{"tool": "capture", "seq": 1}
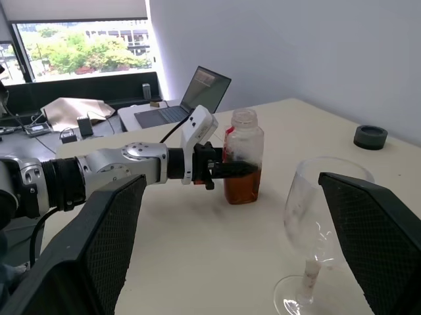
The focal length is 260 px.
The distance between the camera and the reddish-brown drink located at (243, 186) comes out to 40 cm.
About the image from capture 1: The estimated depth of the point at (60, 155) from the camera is 59 cm.
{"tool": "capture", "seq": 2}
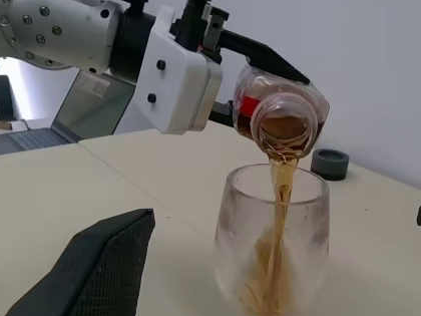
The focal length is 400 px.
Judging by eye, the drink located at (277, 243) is 21 cm from the camera.
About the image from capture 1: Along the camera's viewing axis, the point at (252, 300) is 29 cm out.
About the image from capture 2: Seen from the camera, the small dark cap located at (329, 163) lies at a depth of 62 cm.
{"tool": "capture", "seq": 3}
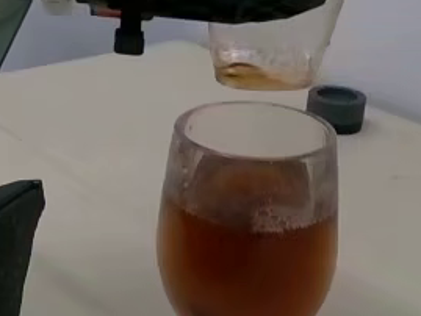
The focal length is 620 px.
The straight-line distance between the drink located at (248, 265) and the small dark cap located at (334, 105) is 45 cm.
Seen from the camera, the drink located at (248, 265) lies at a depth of 21 cm.
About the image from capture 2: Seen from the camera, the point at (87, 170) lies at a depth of 61 cm.
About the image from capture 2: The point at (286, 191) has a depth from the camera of 24 cm.
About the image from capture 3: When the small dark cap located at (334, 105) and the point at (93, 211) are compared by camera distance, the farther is the small dark cap located at (334, 105).
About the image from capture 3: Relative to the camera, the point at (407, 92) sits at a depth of 69 cm.
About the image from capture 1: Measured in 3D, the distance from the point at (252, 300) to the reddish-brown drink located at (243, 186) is 16 cm.
